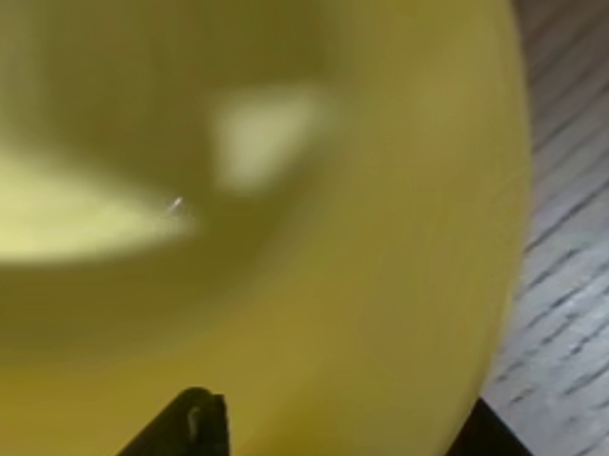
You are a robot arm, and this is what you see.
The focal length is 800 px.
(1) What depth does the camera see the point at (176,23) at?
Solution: 10.1 cm
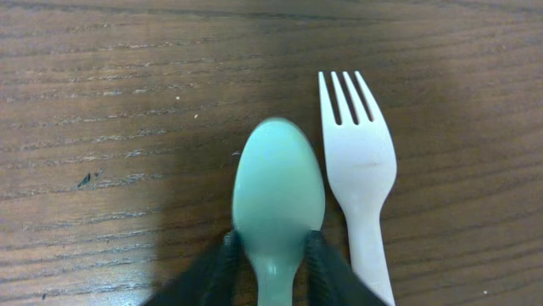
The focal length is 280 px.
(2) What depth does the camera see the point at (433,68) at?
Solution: 11.7 cm
